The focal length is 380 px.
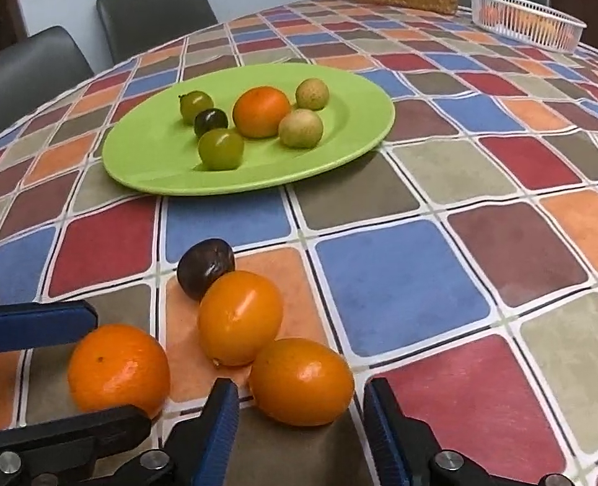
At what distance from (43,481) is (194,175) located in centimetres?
19.1

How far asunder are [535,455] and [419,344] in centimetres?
6.7

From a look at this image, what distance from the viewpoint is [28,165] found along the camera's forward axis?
310mm

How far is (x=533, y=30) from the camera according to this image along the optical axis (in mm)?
562

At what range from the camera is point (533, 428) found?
0.374ft

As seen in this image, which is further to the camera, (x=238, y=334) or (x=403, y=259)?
(x=403, y=259)

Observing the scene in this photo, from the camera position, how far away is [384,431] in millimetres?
90

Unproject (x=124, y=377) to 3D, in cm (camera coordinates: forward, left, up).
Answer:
(11.1, 5.8, -4.3)

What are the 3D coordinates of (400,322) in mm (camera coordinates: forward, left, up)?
(155, -43, -33)

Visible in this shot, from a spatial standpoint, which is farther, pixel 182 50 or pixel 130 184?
pixel 182 50

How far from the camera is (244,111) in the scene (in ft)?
0.819

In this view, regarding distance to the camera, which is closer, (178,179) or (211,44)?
(178,179)

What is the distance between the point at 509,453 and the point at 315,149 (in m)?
0.197

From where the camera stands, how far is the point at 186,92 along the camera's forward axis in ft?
1.077

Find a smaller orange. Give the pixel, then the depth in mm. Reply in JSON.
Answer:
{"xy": [302, 382], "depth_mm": 113}

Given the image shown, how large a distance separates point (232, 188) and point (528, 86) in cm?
39.1

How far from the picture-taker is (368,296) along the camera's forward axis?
0.166 metres

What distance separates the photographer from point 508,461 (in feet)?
0.349
